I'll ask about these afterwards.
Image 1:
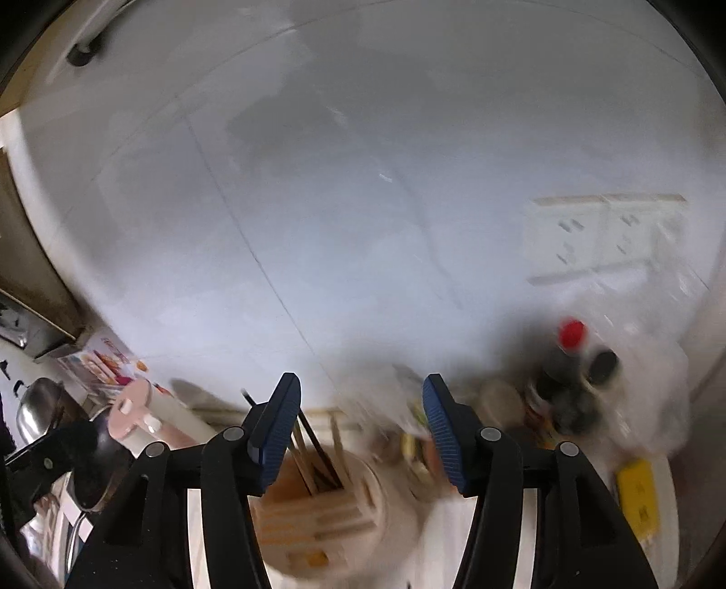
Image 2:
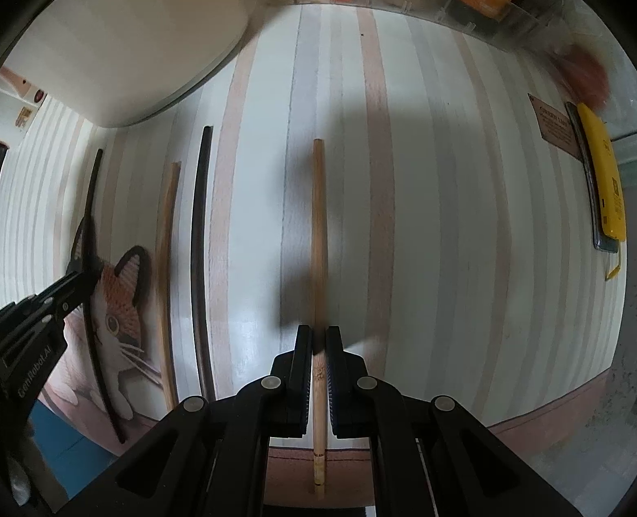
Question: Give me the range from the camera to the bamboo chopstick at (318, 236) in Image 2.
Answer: 12.0 cm

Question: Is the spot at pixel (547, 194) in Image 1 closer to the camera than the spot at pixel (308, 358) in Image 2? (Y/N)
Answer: N

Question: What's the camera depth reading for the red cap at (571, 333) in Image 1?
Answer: 22.3 cm

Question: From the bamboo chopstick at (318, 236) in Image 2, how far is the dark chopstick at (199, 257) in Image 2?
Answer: 6.3 cm

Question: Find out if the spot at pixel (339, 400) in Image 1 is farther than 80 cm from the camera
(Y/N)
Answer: N

